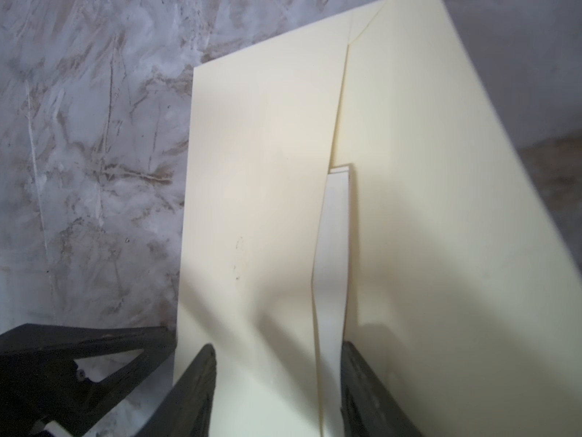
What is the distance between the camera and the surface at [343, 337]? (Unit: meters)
0.100
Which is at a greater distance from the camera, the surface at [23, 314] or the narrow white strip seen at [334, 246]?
surface at [23, 314]
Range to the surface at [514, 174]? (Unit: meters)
0.082
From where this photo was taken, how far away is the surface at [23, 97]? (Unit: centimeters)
26.5
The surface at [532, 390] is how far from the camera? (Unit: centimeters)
7.7
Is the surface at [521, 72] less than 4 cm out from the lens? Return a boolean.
False
